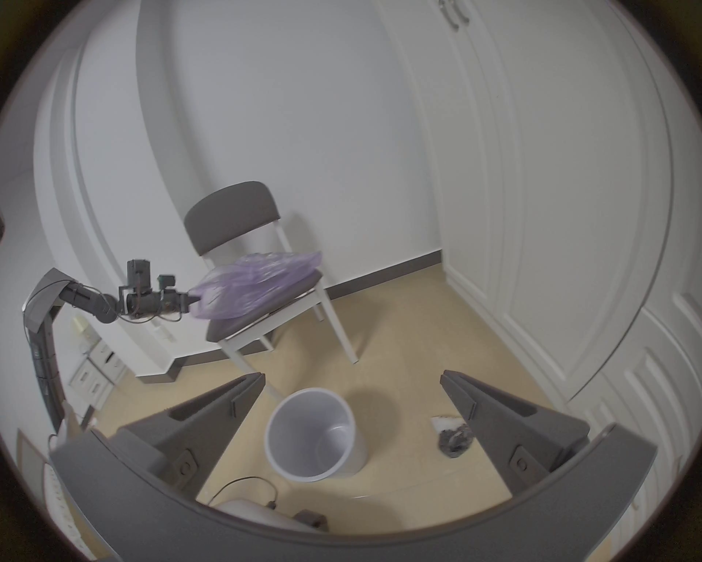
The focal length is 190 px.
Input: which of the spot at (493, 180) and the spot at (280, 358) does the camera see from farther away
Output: The spot at (280, 358)
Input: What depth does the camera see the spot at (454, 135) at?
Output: 44.9 cm
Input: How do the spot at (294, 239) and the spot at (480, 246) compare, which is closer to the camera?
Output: The spot at (480, 246)
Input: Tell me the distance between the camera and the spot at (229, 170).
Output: 76.0 cm
